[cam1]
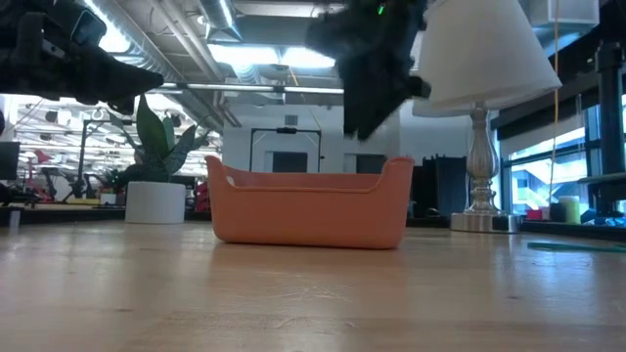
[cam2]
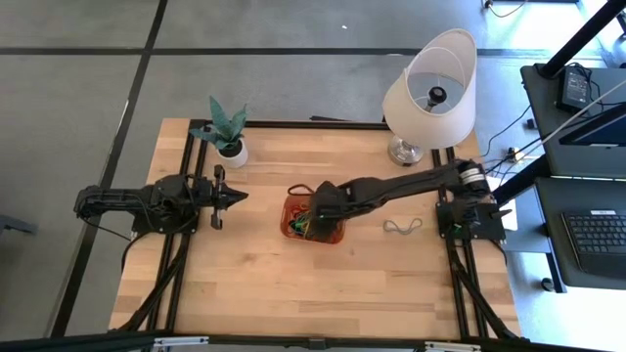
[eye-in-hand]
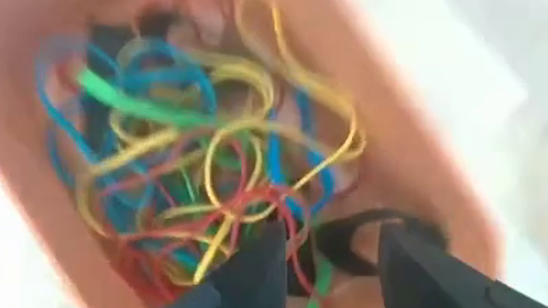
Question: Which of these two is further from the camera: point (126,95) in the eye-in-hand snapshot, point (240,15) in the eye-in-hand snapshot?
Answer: point (240,15) in the eye-in-hand snapshot

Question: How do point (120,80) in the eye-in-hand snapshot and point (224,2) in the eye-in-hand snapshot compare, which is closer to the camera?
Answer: point (120,80) in the eye-in-hand snapshot

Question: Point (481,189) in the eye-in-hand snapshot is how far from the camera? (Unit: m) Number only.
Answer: 0.215

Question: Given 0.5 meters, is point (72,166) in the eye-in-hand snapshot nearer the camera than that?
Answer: Yes.

